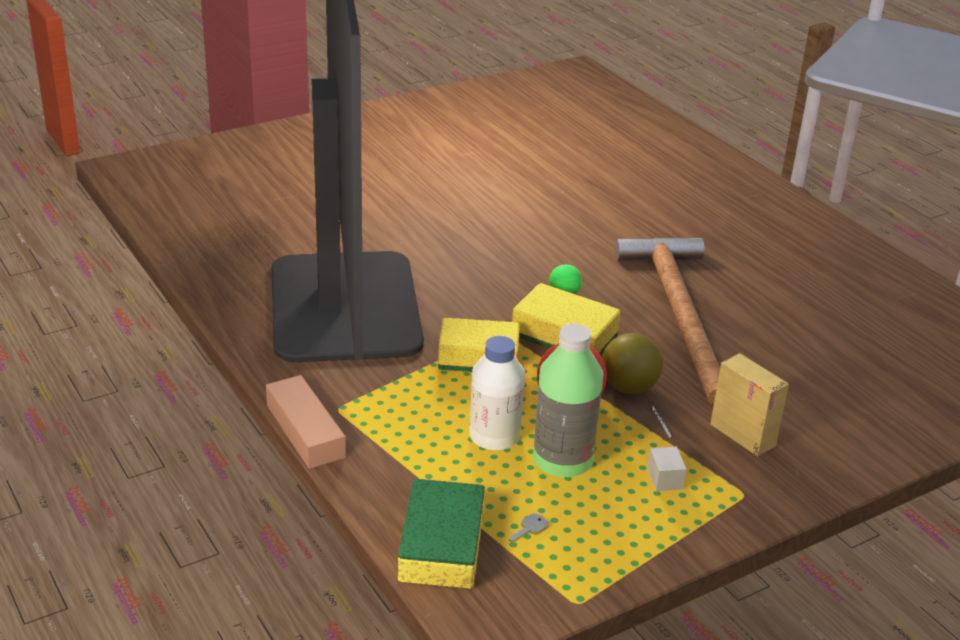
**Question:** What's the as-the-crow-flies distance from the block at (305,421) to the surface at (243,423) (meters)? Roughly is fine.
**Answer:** That's roughly 1.1 metres.

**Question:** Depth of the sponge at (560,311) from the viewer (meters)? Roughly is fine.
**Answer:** I'd estimate 1.5 metres.

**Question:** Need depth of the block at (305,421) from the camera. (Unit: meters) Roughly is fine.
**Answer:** Its depth is about 1.3 metres.

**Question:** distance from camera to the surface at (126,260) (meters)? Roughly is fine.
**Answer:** Estimated at 2.9 metres.

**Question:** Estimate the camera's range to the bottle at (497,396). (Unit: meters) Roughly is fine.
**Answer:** It's 1.3 metres away.

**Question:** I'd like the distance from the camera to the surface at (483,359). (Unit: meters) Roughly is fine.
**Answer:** Close to 1.3 metres.

